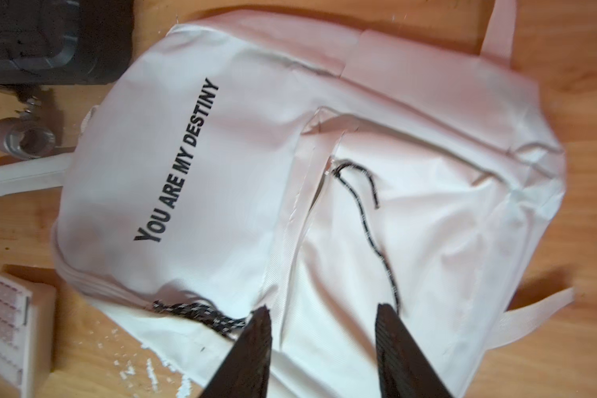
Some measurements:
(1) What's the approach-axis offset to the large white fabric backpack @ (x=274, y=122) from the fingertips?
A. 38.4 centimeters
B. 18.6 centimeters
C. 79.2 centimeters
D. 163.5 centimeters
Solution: B. 18.6 centimeters
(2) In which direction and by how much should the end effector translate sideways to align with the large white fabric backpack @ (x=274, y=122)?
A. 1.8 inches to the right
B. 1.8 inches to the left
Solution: B. 1.8 inches to the left
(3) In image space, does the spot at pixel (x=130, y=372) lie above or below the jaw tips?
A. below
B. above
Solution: A. below
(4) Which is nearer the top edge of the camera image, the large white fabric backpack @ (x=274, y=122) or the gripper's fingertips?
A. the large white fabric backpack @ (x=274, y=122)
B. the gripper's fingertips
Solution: A. the large white fabric backpack @ (x=274, y=122)
